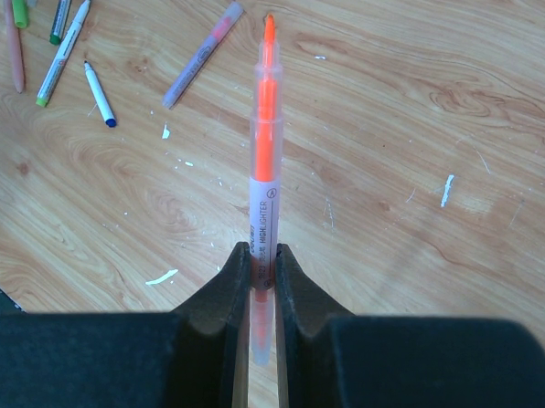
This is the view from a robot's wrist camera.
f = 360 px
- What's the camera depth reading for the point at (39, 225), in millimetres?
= 361
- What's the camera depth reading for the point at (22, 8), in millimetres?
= 406
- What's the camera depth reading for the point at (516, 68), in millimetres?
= 274
